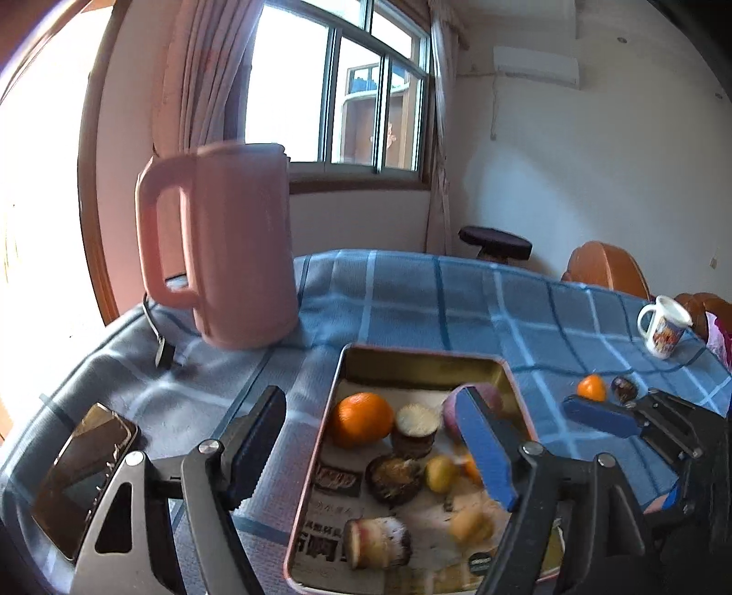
Would you say the spot at (343, 228) is behind the spot at (450, 332), depth-wise, from the camera's view? True or false? Answer: True
What's the camera's distance to the spot at (423, 477)? Answer: 166 millimetres
is the spot at (216, 401) behind the spot at (392, 219) depth-wise
True or false? Answer: False
What depth would a depth sensor at the camera report for the spot at (492, 94)? Answer: 1802 millimetres
Between the spot at (450, 332) and the spot at (216, 401), how far is it? Answer: 290 millimetres
The spot at (516, 276) — depth? Answer: 428 millimetres
